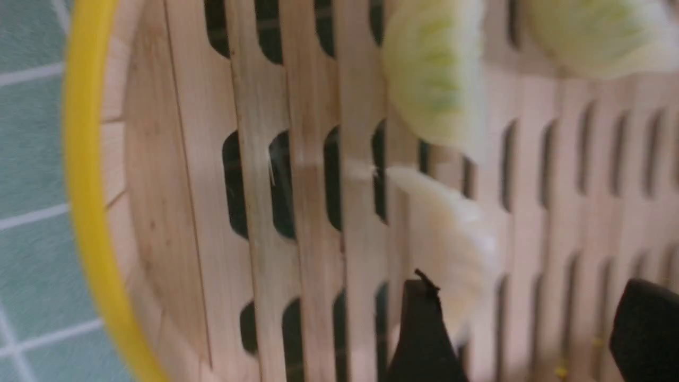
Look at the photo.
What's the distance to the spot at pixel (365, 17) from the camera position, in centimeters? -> The spot at pixel (365, 17) sits about 13.1cm away.
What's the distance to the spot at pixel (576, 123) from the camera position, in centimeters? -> The spot at pixel (576, 123) sits about 15.2cm away.
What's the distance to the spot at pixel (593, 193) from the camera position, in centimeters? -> The spot at pixel (593, 193) sits about 16.1cm away.
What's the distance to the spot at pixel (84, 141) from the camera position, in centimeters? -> The spot at pixel (84, 141) sits about 8.8cm away.
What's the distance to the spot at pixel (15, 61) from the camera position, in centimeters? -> The spot at pixel (15, 61) sits about 13.7cm away.
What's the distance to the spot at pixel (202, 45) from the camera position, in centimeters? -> The spot at pixel (202, 45) sits about 12.0cm away.
